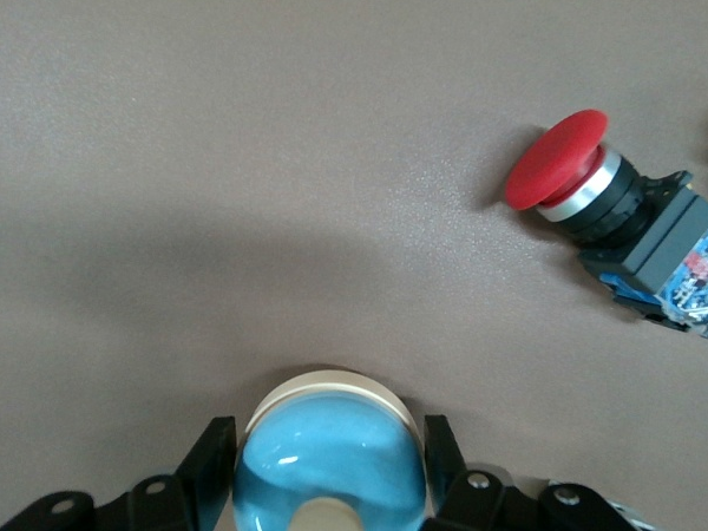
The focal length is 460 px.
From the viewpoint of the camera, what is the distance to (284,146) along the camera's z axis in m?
0.16

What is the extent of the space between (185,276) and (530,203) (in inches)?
4.69

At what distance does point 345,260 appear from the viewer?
0.16m

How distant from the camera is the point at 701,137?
166 millimetres

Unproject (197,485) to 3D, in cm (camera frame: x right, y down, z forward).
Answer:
(-4.1, 5.7, 11.8)

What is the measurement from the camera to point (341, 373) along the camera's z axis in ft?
0.51

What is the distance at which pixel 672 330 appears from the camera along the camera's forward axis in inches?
6.74

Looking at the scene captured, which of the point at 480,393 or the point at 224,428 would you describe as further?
the point at 480,393

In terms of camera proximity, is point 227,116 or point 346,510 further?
point 227,116

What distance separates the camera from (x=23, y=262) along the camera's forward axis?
0.16 metres

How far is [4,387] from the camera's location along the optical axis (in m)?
0.16

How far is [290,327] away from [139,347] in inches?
2.14

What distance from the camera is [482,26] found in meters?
0.16

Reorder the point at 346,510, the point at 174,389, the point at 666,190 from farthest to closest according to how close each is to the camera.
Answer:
the point at 174,389 > the point at 666,190 > the point at 346,510

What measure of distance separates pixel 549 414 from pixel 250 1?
0.18 m

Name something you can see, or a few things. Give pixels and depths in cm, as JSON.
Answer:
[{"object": "blue dome bell", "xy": [329, 480], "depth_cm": 12.3}]

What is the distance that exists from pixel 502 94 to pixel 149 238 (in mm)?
135

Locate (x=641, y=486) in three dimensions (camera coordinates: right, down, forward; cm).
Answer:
(11.2, 8.6, 17.5)
